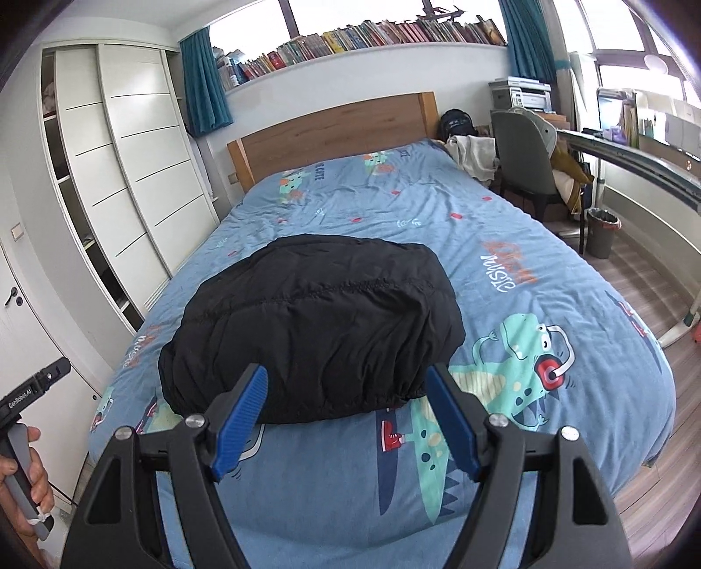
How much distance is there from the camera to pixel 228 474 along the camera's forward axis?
1.074 feet

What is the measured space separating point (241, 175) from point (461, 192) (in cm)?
163.0

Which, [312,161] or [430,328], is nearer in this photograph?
[430,328]

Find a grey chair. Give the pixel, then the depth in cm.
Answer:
(521,145), 99.6 cm

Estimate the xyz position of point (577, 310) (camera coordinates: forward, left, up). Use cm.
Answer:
(37.9, -44.9, -3.3)

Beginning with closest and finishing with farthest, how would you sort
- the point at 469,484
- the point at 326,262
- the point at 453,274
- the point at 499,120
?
1. the point at 469,484
2. the point at 326,262
3. the point at 453,274
4. the point at 499,120

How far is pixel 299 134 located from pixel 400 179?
2.981 ft

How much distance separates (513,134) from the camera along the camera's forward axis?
100.2cm

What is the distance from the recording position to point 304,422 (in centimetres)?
37.4

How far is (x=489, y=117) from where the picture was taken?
1.476m

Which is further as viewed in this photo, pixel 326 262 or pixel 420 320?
pixel 326 262

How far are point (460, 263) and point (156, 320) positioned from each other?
38.21 inches

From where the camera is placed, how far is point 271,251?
0.487 meters

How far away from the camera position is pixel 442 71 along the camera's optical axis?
131.6 centimetres

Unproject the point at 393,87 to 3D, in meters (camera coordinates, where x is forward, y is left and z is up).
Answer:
(1.441, -0.324, 1.427)

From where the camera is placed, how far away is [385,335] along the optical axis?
0.337m

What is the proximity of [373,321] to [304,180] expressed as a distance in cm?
143.1

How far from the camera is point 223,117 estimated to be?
1.517 m
